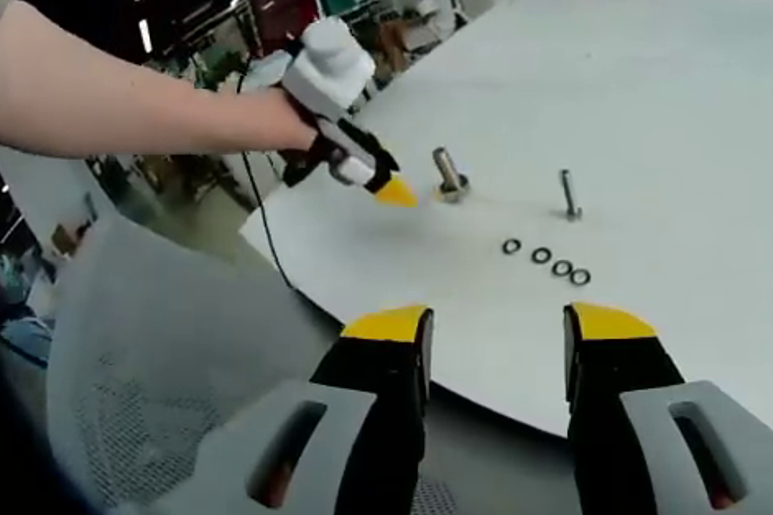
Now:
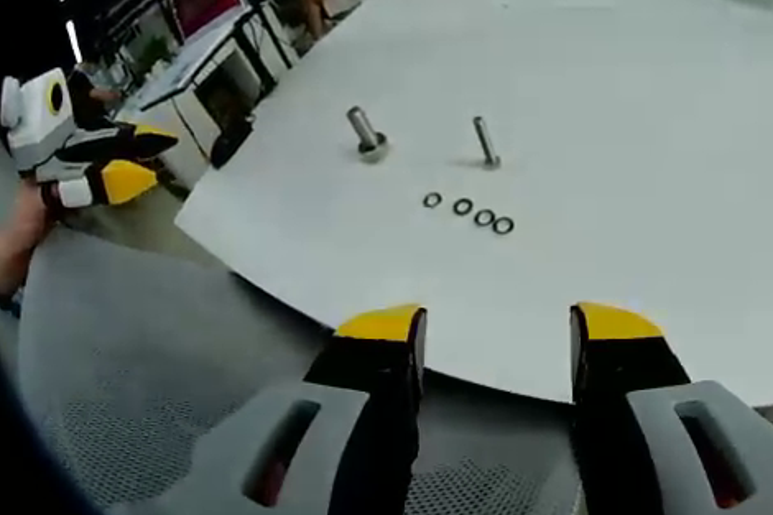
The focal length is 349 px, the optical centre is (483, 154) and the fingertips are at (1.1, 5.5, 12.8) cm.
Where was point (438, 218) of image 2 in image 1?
[515, 264]
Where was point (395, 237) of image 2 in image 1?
[471, 280]
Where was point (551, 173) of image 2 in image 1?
[630, 228]
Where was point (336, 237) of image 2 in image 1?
[410, 274]
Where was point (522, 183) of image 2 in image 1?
[601, 236]
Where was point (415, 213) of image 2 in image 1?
[492, 258]
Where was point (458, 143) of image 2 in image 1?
[541, 193]
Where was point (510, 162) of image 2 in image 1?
[591, 213]
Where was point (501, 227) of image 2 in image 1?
[578, 278]
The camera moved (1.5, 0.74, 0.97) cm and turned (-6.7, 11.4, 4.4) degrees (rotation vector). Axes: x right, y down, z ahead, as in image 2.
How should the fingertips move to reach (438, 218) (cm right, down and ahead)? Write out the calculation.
Same point in image 1: (515, 264)
Lens distortion: too large to triangulate
Estimated depth ~ 32.2 cm
Right of the camera = (x - centre x) * depth / focal length = (438 - 483) * 32.2 / 349 = -4.2 cm
Down from the camera = (y - centre y) * depth / focal length = (218 - 154) * 32.2 / 349 = 5.9 cm
From the fingertips = (right, down, depth) - fingertips = (-4.2, 5.9, 32.2) - (1.1, 5.5, 12.8) = (-5.3, 0.4, 19.4) cm
If I closed now, would that point be between the fingertips? no
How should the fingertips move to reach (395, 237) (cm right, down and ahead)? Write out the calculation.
Same point in image 1: (471, 280)
Lens distortion: too large to triangulate
Estimated depth ~ 31.7 cm
Right of the camera ~ -8.3 cm
Down from the camera ~ 7.9 cm
From the fingertips = (right, down, depth) - fingertips = (-8.3, 7.9, 31.7) - (1.1, 5.5, 12.8) = (-9.4, 2.4, 18.9) cm
If I closed now, would that point be between the fingertips? no
